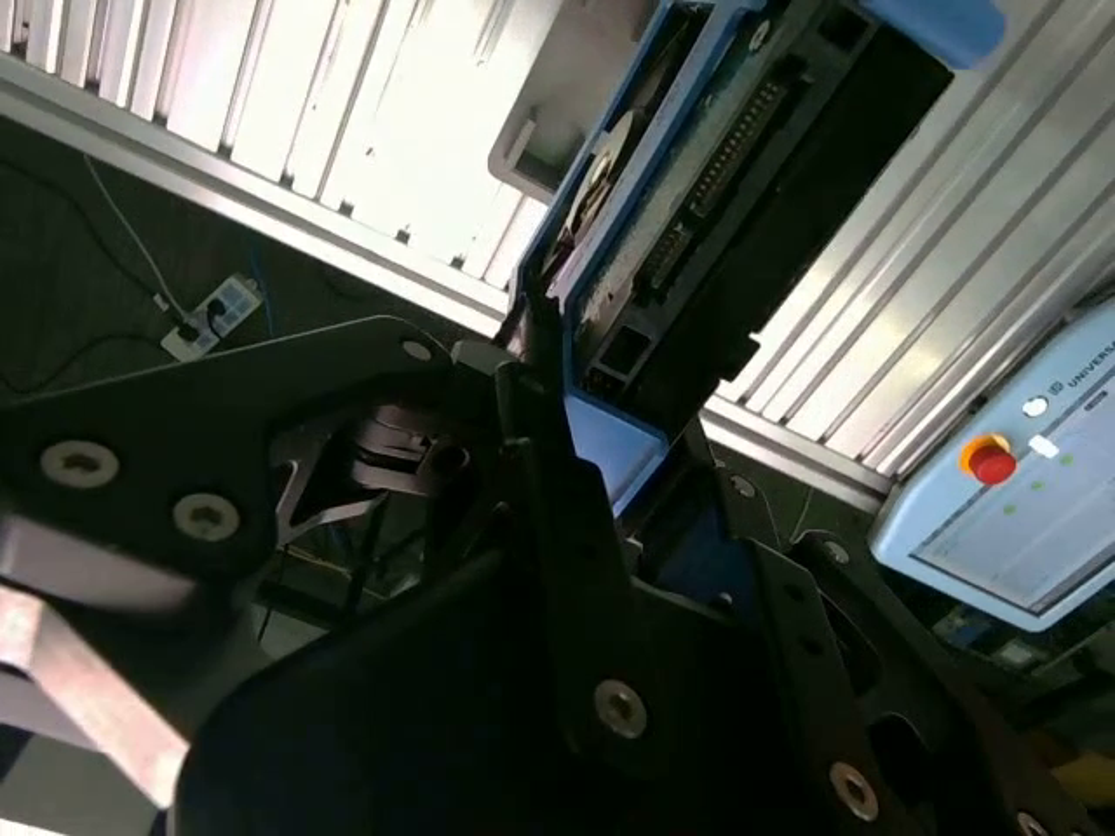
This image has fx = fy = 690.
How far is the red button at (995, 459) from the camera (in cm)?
48.8
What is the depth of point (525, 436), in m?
0.098
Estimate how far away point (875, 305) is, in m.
0.490
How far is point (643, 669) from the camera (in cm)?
6.9
